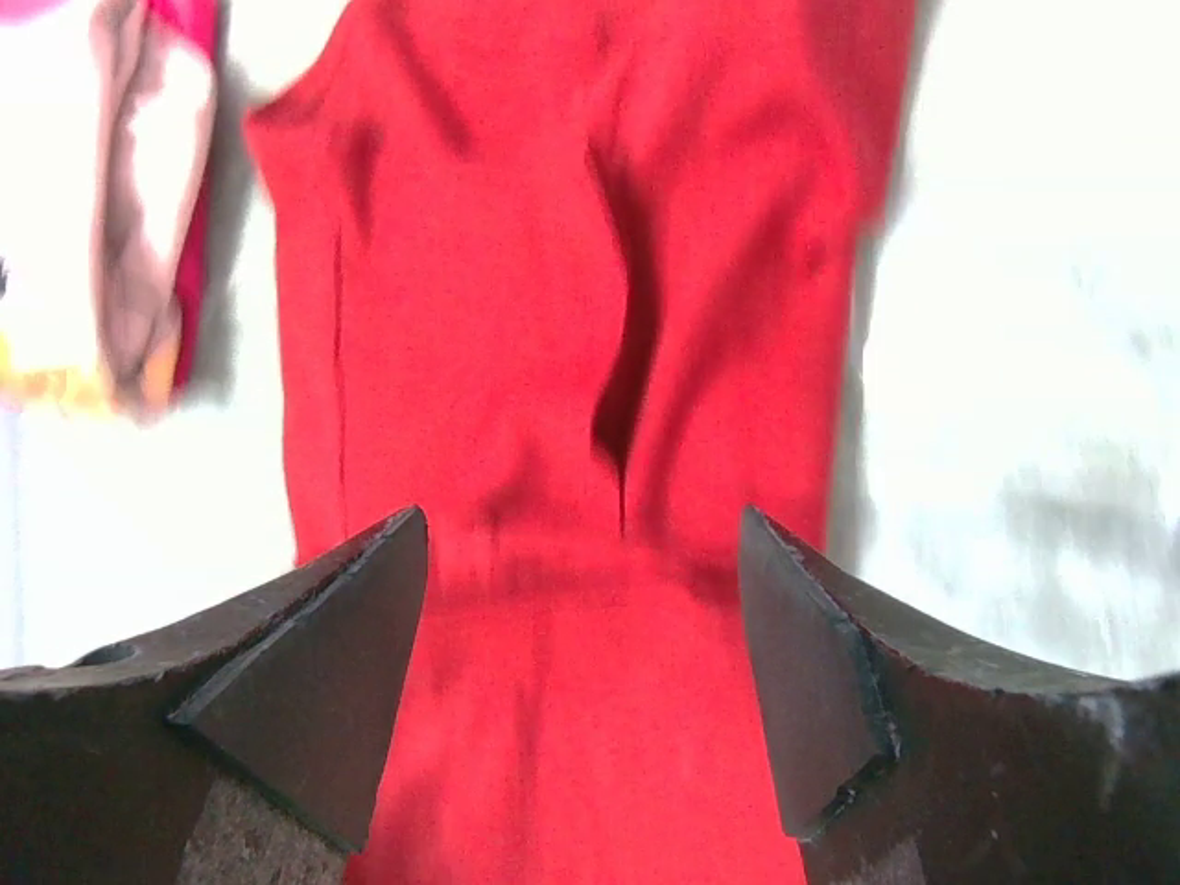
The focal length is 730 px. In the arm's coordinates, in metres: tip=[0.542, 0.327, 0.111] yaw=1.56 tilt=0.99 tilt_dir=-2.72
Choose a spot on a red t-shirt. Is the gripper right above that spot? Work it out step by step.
Red t-shirt: pixel (572, 220)
Where the gripper would land: (745, 495)
Offset right in the image ≈ -0.056 m
Offset up in the image ≈ 0.089 m
Image right, in the arm's axes = (cos(yaw), sin(yaw)) = (cos(1.56), sin(1.56)) = (0.011, 1.000)
Image up, in the arm's axes = (-sin(yaw), cos(yaw)) = (-1.000, 0.011)
Move = offset right × image right + offset up × image up = -0.056 × (0.011, 1.000) + 0.089 × (-1.000, 0.011) = (-0.090, -0.055) m
Goal = tip + move = (0.542, 0.327) + (-0.090, -0.055) = (0.452, 0.272) m
Length of the move = √((-0.090)² + (-0.055)²) = 0.105 m
Lined up (within 0.02 m)? 0.105 ≥ 0.02, so no
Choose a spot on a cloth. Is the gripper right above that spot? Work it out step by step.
Cloth: pixel (93, 244)
Where the gripper would land: (745, 495)
Offset right in the image ≈ -0.276 m
Offset up in the image ≈ 0.102 m
Image right, in the arm's axes = (cos(yaw), sin(yaw)) = (cos(1.56), sin(1.56)) = (0.011, 1.000)
Image up, in the arm's axes = (-sin(yaw), cos(yaw)) = (-1.000, 0.011)
Move = offset right × image right + offset up × image up = -0.276 × (0.011, 1.000) + 0.102 × (-1.000, 0.011) = (-0.105, -0.275) m
Goal = tip + move = (0.542, 0.327) + (-0.105, -0.275) = (0.437, 0.052) m
Length of the move = √((-0.105)² + (-0.275)²) = 0.294 m
Lined up (within 0.02 m)? 0.294 ≥ 0.02, so no
